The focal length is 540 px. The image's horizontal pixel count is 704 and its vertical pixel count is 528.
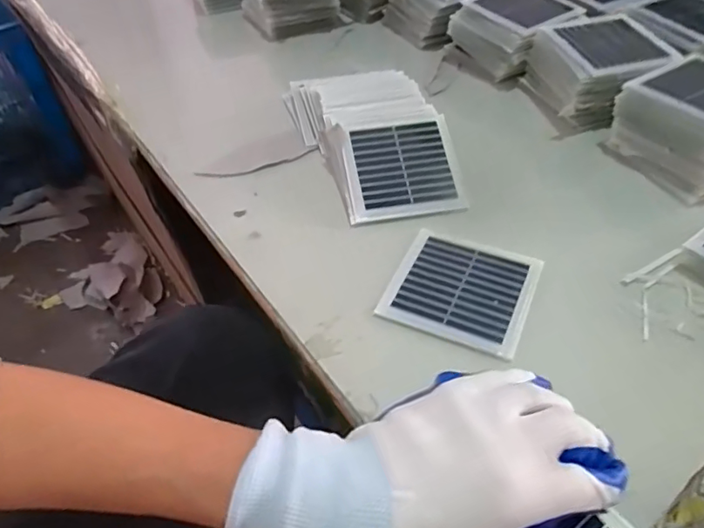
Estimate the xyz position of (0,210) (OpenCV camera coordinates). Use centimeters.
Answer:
(-108.8, -16.6, 166.4)

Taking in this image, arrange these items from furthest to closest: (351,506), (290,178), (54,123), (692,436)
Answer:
1. (54,123)
2. (290,178)
3. (692,436)
4. (351,506)

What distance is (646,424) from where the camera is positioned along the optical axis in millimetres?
313

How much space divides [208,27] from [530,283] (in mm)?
626

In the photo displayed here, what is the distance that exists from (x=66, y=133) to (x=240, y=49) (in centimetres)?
104.8

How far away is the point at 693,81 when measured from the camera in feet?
1.507

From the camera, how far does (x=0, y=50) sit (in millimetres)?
1439

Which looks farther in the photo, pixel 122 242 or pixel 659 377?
pixel 122 242

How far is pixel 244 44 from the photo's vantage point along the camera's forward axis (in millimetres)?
783

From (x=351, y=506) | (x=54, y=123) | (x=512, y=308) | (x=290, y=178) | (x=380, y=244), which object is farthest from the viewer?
(x=54, y=123)

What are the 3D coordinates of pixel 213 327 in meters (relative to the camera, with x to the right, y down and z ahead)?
(-0.099, 0.045, 0.383)

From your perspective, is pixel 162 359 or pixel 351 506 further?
pixel 162 359

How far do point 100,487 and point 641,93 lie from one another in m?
0.481

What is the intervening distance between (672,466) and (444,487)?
158mm

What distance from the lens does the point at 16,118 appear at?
5.115 feet

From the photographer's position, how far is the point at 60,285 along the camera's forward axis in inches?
57.67

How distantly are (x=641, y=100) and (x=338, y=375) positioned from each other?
348 mm

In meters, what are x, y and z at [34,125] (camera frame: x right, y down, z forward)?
(-0.915, -0.398, 1.549)

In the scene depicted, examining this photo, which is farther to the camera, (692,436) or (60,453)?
(692,436)

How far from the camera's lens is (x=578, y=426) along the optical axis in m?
0.257

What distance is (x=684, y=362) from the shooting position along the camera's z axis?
33.7cm

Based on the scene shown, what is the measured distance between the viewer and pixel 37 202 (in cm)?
165.5

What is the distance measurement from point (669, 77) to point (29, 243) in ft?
5.444
